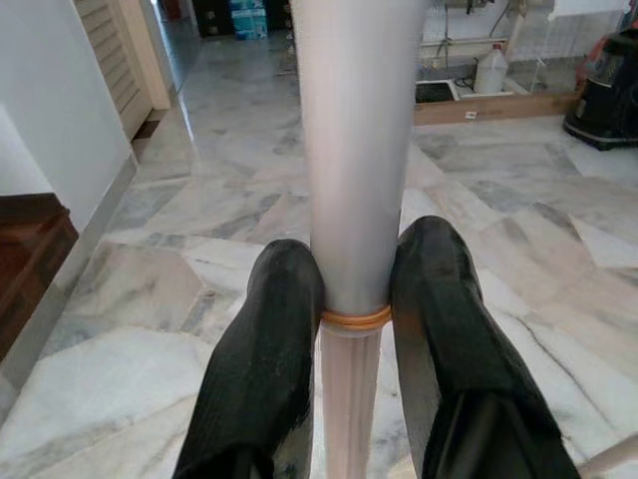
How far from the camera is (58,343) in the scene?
106.7 centimetres

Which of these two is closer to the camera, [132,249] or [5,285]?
[5,285]

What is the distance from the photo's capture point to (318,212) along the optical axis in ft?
0.286

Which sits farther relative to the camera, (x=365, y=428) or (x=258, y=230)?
(x=258, y=230)

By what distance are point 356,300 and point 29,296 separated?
121.4 centimetres

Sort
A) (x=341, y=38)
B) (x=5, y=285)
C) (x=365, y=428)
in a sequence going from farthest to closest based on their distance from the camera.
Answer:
1. (x=5, y=285)
2. (x=365, y=428)
3. (x=341, y=38)

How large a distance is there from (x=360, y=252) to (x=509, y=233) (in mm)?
1386

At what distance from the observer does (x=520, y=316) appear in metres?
1.070

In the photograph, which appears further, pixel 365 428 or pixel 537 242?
pixel 537 242

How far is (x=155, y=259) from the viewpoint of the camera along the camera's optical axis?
130.9 centimetres

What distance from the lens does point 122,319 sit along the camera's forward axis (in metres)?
1.121

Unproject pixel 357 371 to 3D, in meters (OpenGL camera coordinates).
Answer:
(0.010, -0.038, -0.117)

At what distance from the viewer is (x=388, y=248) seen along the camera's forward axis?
91mm

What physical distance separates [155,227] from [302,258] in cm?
147.7

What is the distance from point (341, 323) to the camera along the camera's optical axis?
100 millimetres

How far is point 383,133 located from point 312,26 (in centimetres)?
2.2

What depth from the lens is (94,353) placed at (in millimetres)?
1036

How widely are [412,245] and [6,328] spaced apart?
1.164m

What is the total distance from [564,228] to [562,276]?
248mm

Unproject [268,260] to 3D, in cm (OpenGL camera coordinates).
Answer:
(-1.3, -0.5, -9.4)

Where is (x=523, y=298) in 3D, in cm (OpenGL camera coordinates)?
(54.8, -16.0, -111.6)

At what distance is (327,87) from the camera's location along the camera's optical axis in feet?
0.233

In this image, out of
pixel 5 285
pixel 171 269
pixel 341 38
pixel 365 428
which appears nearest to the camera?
pixel 341 38
